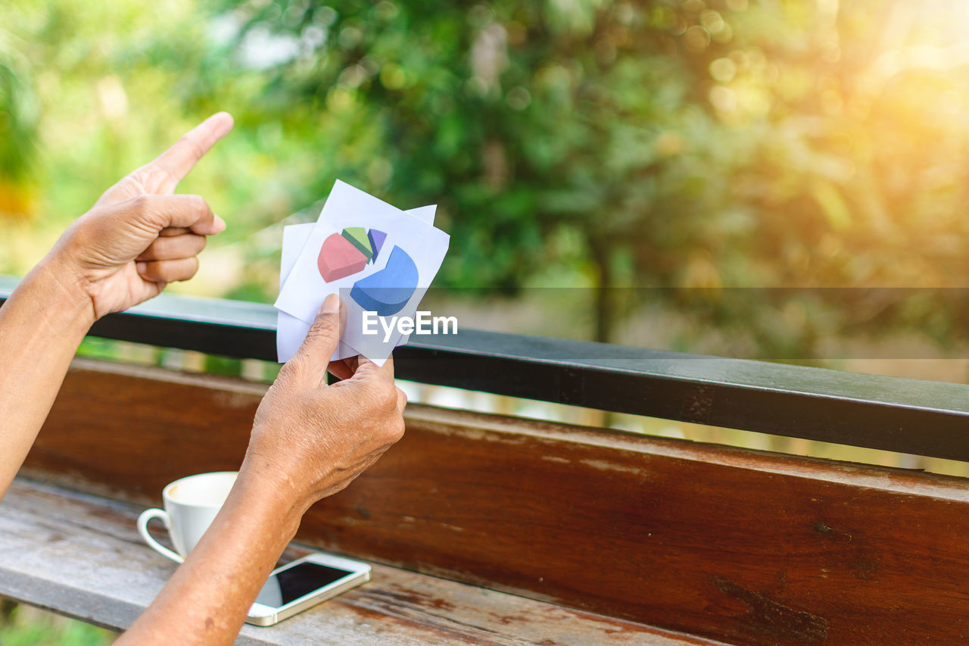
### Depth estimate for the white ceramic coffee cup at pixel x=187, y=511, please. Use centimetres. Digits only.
72.8

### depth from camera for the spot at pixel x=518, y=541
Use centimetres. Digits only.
76.0

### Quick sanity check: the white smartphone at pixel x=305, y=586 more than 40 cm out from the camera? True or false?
True.

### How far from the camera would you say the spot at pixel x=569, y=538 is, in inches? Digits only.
29.2

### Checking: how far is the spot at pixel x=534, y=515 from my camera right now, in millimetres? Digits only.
753

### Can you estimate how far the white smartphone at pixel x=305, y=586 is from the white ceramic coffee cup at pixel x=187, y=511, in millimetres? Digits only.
112

